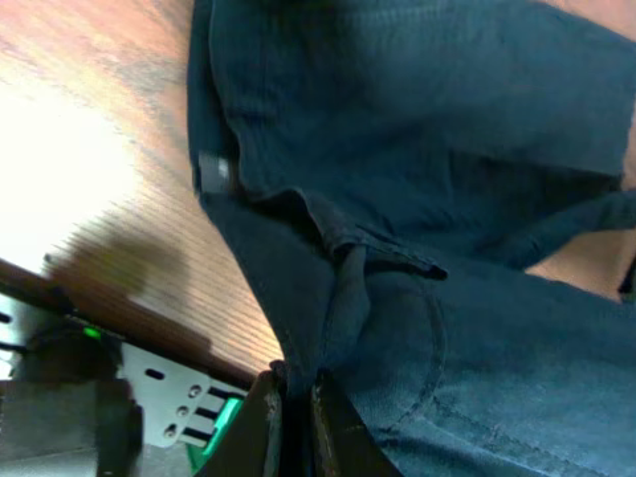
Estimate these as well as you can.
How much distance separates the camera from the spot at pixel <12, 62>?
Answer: About 25.8 centimetres
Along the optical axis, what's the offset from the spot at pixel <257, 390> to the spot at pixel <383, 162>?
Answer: About 28.7 centimetres
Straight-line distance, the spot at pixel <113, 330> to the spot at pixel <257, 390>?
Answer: About 28.8 centimetres
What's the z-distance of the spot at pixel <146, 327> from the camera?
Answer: About 33.4 centimetres
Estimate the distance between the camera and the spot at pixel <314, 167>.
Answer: About 33.8 centimetres
